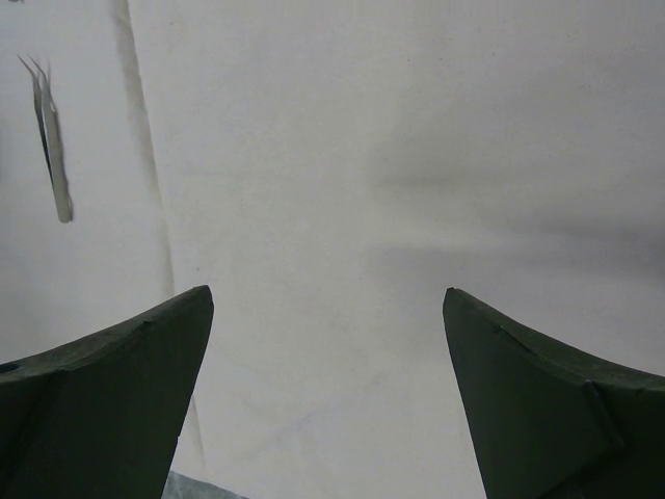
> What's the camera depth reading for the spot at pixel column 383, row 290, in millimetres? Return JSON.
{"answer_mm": 231}
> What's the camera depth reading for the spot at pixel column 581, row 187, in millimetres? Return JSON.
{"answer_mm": 179}
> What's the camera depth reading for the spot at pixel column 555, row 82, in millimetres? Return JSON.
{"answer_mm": 172}
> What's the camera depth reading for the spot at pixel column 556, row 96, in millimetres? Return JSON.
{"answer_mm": 174}
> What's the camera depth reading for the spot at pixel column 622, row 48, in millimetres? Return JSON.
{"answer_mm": 161}
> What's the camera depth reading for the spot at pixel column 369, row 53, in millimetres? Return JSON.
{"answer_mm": 199}
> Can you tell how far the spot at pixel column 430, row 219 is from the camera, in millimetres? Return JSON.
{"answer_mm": 210}
